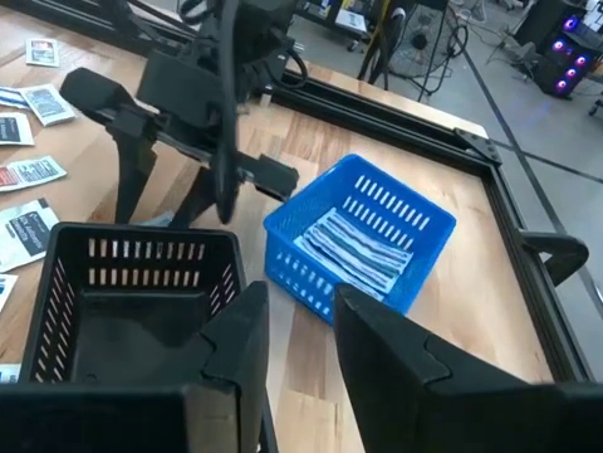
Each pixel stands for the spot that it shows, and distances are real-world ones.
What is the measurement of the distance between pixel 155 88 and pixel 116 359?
6.52 inches

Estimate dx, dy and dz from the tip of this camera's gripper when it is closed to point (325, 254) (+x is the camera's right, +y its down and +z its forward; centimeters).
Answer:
(2.0, 0.6, 25.3)

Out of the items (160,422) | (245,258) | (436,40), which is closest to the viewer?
(160,422)

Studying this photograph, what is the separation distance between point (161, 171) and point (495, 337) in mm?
332

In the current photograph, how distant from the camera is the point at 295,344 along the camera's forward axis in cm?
29.2

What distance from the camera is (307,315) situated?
1.029 ft

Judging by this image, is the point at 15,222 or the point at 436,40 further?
the point at 436,40

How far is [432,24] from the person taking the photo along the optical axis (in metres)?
3.111

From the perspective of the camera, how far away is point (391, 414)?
0.071m

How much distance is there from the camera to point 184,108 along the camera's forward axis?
9.41 inches

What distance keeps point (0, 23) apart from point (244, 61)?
396mm

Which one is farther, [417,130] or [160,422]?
[417,130]

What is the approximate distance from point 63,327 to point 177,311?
0.245 ft

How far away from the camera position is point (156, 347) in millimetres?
253

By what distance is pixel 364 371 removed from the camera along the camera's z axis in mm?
82

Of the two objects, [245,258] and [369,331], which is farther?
[245,258]

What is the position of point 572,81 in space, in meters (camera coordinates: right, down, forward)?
(2.378, -1.283, 3.817)

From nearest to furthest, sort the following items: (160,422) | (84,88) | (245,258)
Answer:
(160,422) → (84,88) → (245,258)

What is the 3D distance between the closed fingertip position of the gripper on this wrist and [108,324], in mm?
195

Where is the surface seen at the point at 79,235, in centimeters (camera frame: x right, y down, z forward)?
(-13.5, 0.6, 23.5)

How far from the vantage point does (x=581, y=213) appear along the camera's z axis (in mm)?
2560

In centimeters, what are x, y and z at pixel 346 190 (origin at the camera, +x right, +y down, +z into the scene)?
(4.3, -3.5, 40.9)

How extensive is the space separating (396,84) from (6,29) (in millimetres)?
2915

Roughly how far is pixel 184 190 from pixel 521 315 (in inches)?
13.21

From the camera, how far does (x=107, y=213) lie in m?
0.315

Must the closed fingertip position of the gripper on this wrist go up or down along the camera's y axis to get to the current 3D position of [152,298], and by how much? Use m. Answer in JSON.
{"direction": "down", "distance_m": 0.032}

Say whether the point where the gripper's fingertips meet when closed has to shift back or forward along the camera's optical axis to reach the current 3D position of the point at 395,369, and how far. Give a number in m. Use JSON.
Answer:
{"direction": "back", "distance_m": 0.040}
